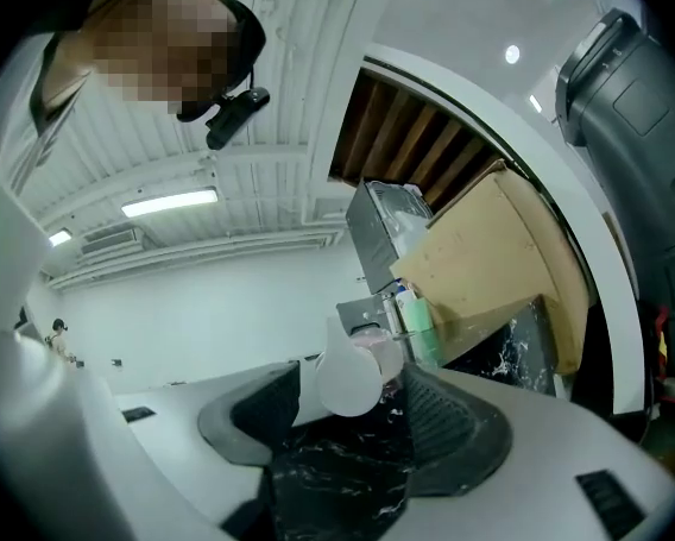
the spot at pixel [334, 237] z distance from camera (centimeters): 313.5
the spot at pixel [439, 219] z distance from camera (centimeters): 42.6
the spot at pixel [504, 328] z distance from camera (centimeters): 16.5
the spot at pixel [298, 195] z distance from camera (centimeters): 222.6
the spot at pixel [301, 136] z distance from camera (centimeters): 172.3
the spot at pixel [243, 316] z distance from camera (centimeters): 245.1
